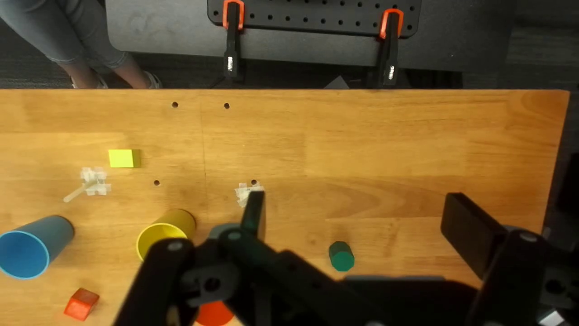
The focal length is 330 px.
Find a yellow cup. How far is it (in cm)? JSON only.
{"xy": [173, 225], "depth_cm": 49.6}
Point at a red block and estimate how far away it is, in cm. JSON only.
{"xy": [83, 300], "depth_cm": 56.8}
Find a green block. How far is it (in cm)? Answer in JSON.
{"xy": [340, 251], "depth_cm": 55.3}
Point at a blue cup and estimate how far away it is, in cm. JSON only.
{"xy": [23, 245], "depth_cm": 51.9}
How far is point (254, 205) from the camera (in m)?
0.139
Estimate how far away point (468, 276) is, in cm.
61.4
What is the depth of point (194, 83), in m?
1.209
